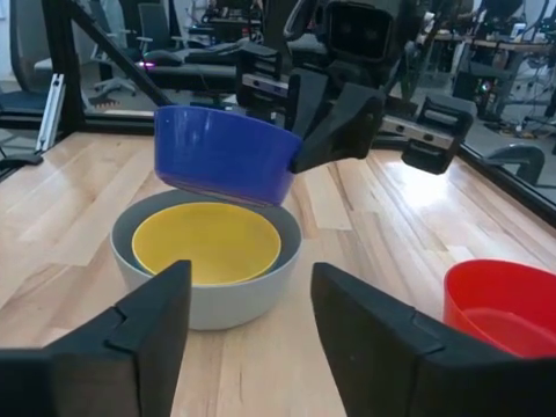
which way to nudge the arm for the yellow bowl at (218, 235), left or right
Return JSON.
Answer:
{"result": "left"}
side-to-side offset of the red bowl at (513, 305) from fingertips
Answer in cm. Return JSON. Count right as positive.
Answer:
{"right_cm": 22.9}
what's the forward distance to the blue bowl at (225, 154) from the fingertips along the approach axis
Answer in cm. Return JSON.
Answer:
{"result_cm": 14.2}
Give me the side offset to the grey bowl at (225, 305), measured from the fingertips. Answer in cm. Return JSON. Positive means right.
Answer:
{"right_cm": -0.9}
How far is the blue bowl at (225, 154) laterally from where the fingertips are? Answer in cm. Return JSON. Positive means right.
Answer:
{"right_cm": -0.9}
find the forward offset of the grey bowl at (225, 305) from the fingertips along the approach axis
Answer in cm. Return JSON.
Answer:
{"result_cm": 13.7}
